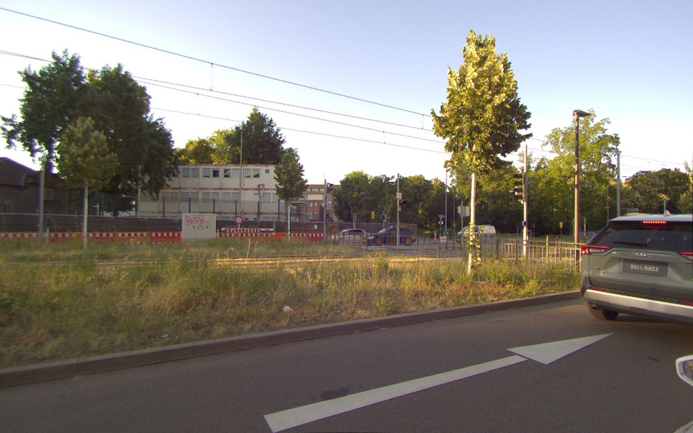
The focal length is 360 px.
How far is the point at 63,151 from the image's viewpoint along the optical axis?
52.1 ft

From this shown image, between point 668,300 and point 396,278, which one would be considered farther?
point 396,278

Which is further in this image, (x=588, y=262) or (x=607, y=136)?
(x=607, y=136)

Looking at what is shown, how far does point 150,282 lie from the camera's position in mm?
7263

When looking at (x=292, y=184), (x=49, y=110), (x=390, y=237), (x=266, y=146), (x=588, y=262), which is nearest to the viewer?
(x=588, y=262)

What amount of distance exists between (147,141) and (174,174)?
35.9ft

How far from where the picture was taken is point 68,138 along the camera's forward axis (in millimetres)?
16304

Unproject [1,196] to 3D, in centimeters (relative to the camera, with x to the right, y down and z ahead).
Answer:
(-4462, -283, 4557)

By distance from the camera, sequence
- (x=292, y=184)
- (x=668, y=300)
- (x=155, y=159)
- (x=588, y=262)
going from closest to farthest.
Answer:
(x=668, y=300) < (x=588, y=262) < (x=292, y=184) < (x=155, y=159)

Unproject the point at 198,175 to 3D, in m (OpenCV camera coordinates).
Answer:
(-18.15, -5.10, 42.79)

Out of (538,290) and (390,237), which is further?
(390,237)

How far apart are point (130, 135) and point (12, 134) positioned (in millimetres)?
11761

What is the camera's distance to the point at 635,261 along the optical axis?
15.5ft

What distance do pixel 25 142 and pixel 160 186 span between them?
11921mm

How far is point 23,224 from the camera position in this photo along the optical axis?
2724 centimetres

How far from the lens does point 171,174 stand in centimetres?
4279

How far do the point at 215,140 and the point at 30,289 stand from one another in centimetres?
6725

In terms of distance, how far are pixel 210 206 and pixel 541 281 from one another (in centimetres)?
4061

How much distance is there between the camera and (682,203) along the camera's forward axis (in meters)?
48.1

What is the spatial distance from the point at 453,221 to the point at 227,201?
42143 millimetres

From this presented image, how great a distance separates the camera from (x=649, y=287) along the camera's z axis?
4.51m

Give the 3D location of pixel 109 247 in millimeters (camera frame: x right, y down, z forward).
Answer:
(-10796, 1245, 16026)

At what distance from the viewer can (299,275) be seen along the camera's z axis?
818 centimetres
